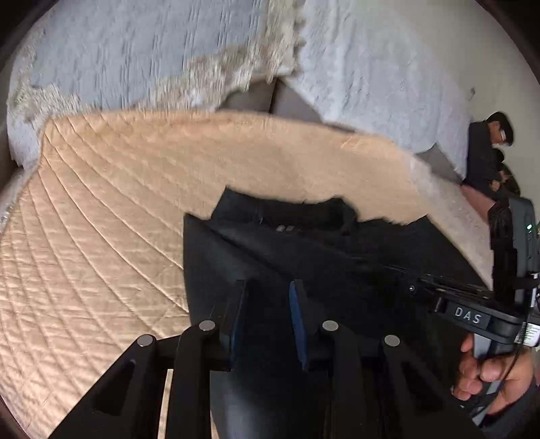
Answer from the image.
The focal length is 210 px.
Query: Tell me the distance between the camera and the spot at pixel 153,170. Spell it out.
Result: Twenty-six centimetres.
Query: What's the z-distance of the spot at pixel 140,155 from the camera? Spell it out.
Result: Twenty-eight centimetres.
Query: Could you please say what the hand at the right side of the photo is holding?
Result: The hand is holding a black handheld device.
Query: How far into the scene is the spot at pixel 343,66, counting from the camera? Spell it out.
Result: Thirty-seven centimetres.
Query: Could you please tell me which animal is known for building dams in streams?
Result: The beaver
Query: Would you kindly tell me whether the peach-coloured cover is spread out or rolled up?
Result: Spread out
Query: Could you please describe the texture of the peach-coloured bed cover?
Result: It has a quilted texture with rows of stitched lines.
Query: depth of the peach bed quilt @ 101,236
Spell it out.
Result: Seventeen centimetres.
